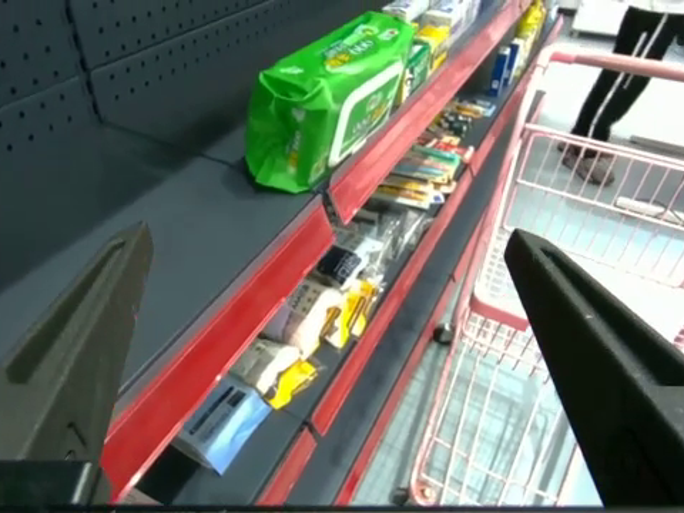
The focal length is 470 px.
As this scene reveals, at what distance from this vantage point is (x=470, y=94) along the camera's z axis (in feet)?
4.965

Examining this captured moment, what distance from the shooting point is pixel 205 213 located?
40.1 cm

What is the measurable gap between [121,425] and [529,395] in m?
1.290

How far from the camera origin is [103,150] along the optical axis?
1.593ft

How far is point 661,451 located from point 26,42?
0.588 metres

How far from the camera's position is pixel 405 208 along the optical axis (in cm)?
103.4

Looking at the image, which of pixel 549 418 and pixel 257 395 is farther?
pixel 549 418

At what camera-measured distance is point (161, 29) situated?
1.981 feet

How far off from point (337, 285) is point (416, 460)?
496 mm

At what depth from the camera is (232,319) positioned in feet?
1.086

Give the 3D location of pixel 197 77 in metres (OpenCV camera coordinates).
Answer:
(-0.205, -0.252, 0.646)

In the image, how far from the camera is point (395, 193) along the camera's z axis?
110.3 centimetres

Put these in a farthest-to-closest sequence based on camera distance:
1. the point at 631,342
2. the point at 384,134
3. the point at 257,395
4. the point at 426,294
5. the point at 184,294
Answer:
the point at 426,294 → the point at 257,395 → the point at 384,134 → the point at 184,294 → the point at 631,342

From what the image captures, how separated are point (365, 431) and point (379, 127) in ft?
2.654

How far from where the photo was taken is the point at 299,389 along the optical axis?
74.8 cm

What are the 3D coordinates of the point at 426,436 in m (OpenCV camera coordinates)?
(0.190, 0.413, 1.083)

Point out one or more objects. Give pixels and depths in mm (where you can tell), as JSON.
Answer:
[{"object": "green wipes pack", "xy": [327, 99], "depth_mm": 366}, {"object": "cart", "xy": [640, 170]}]
